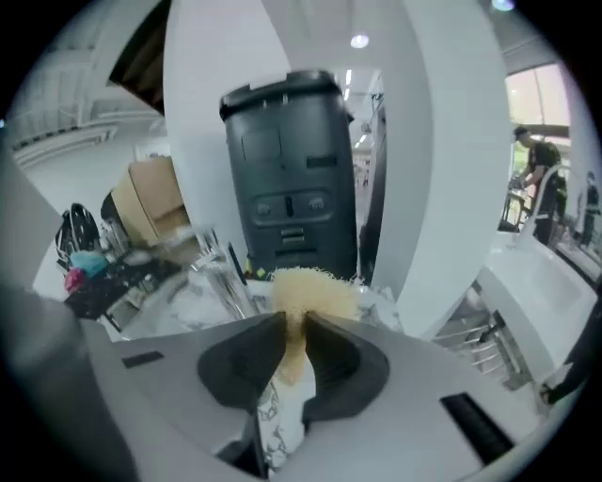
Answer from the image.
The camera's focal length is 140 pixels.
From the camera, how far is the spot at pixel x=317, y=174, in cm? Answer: roughly 50.6 cm
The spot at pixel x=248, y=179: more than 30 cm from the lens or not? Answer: yep
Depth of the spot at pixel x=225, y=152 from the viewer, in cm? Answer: roughly 69.0 cm
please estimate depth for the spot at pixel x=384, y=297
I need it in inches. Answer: roughly 7.7 in
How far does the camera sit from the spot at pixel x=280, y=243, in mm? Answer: roughly 658 mm
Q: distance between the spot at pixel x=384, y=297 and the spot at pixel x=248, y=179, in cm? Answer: roughly 60.7 cm
